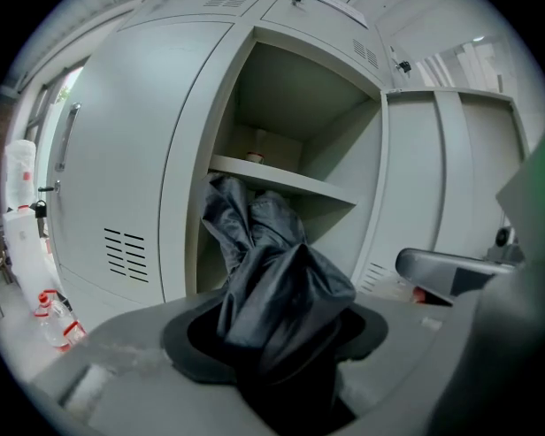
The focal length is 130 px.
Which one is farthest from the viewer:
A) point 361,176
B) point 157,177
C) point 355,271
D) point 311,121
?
point 311,121

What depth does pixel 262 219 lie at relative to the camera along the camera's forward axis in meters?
0.10

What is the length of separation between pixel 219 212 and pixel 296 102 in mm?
354

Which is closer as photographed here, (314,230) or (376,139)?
(376,139)

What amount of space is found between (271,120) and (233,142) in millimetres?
156

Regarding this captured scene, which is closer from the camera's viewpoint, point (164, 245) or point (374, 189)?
point (164, 245)

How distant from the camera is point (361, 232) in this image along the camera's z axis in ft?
0.72

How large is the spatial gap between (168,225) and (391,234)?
0.29 m

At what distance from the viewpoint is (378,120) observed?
0.18m

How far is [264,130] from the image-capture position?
45.5cm

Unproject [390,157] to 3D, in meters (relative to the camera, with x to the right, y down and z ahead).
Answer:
(0.193, -0.098, 0.165)

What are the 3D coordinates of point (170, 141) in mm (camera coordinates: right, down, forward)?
(-98, -73, 99)

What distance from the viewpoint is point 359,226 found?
22.5 centimetres

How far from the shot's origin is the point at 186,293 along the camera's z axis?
0.420ft

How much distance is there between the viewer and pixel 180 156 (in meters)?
0.10

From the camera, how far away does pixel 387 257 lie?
0.534ft

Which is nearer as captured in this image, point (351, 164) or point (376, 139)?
point (376, 139)

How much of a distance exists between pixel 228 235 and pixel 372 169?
267mm

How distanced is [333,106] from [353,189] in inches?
8.29

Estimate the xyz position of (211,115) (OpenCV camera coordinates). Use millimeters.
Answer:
(-61, -104, 108)

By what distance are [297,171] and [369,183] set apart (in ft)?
1.11

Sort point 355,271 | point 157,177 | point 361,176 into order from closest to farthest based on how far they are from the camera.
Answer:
point 157,177 < point 355,271 < point 361,176

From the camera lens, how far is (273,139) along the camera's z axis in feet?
1.56
